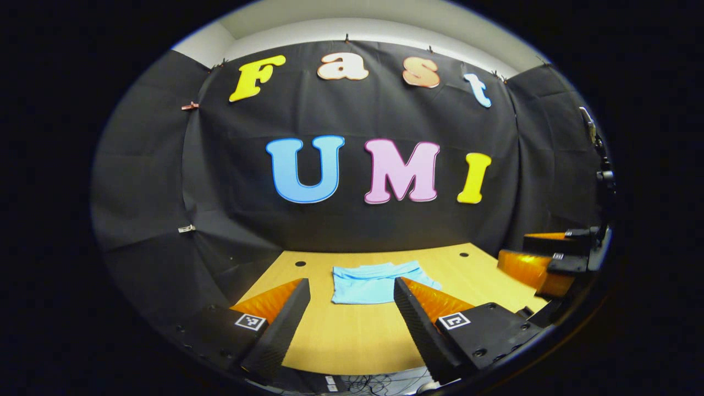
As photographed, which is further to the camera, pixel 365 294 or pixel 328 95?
pixel 328 95

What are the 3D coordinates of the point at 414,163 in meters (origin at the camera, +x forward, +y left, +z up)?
(0.747, -0.263, 0.193)

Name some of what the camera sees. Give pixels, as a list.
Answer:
- wooden table (352,341)

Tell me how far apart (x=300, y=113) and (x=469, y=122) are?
0.823 m

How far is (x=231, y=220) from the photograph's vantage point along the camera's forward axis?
0.761 meters

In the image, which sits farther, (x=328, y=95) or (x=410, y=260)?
(x=410, y=260)

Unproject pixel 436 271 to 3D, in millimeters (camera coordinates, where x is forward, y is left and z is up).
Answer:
(692, -369, -360)

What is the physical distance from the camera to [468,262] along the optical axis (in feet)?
2.403

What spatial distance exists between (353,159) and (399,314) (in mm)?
681

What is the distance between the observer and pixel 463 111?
0.669 metres

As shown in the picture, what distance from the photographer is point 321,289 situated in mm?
587

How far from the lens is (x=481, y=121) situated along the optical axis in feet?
2.243

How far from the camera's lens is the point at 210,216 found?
2.232 feet

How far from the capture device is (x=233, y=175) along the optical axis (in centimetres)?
69.7

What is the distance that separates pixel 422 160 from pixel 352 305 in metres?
0.718

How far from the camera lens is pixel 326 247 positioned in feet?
2.991

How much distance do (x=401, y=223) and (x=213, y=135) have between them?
1091 mm

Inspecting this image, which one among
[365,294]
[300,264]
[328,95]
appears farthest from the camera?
[300,264]
